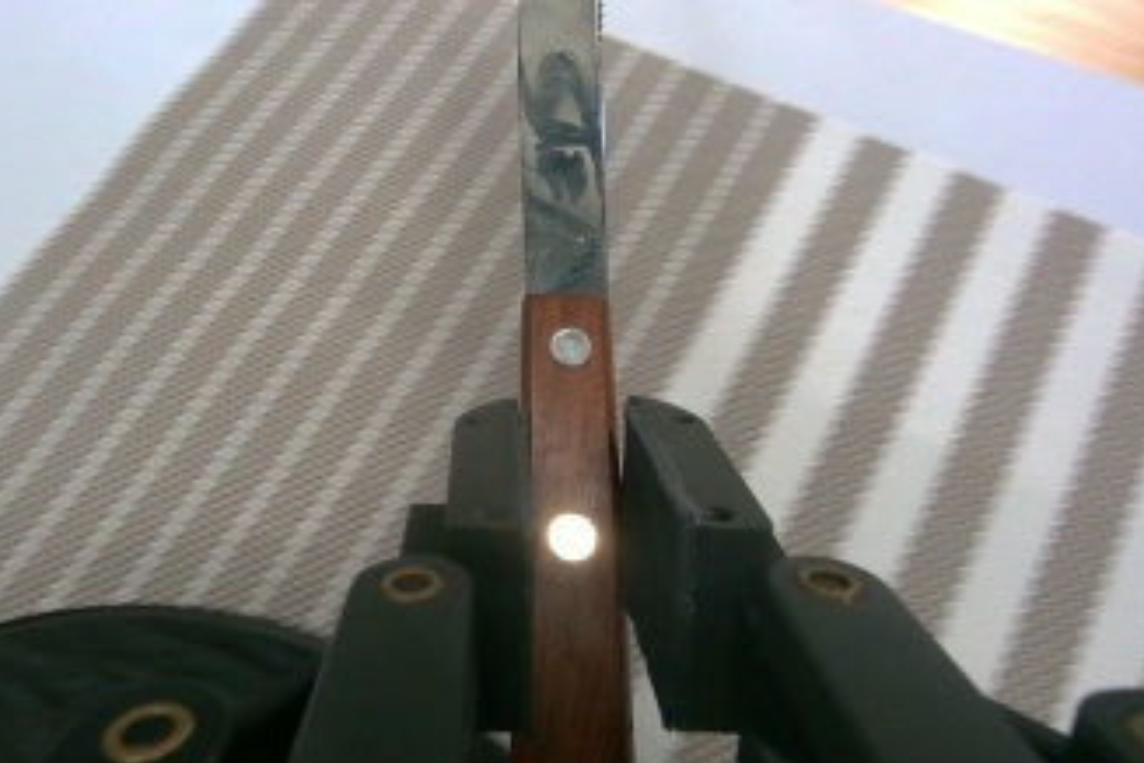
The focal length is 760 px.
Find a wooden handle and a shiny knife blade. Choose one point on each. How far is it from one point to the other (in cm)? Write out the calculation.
Wooden handle: at (572, 750), depth ~ 8.4 cm
Shiny knife blade: at (544, 82), depth ~ 11.6 cm
Gap in the image plane ~ 8.9 cm
Depth gap = 11.6 - 8.4 = 3.2 cm
Straight-line distance = sqrt(gap in the image plane**2 + depth gap**2) = sqrt(8.9**2 + 3.2**2) = 9.5 cm
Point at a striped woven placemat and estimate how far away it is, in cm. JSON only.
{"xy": [953, 362], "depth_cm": 16.0}
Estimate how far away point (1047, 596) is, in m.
0.142
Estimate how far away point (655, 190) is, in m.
0.181
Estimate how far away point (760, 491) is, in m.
0.153
